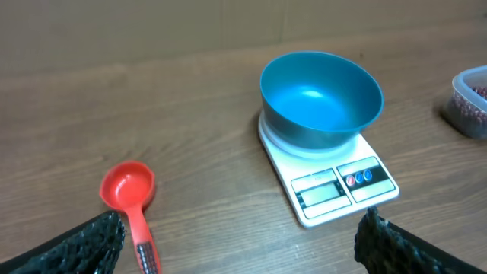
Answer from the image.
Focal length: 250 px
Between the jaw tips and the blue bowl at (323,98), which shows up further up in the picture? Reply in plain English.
The blue bowl at (323,98) is further up in the picture.
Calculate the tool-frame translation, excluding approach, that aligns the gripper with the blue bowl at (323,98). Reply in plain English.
The in-plane displacement from the gripper axis to the blue bowl at (323,98) amounts to 13.2 centimetres to the right and 5.0 centimetres down.
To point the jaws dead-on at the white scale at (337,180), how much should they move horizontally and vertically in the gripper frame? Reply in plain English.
The gripper should go 12.8 centimetres to the right and 13.0 centimetres down.
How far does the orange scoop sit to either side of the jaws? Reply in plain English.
Approximately 15.5 centimetres to the left.
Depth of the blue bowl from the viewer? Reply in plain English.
The blue bowl sits about 41.1 centimetres away.
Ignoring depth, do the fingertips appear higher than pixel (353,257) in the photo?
Yes.
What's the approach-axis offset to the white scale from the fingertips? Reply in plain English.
Around 20.9 centimetres to go.
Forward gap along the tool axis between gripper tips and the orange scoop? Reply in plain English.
19.2 centimetres ahead.
